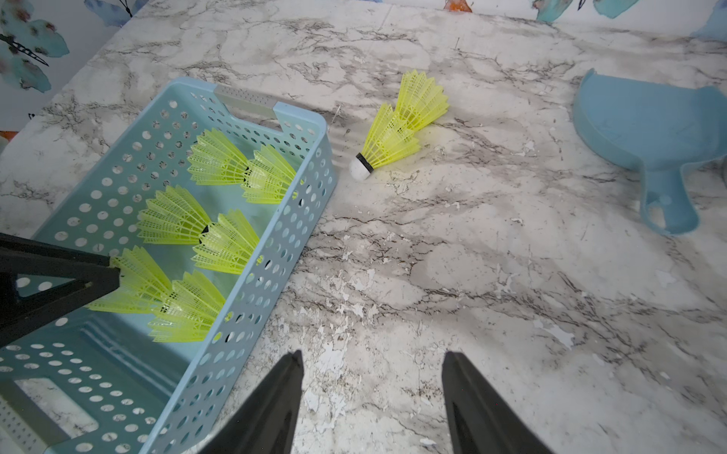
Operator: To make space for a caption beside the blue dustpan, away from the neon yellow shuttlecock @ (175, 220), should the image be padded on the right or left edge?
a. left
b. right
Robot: b
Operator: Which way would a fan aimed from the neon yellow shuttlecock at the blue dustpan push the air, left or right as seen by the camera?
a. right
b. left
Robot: a
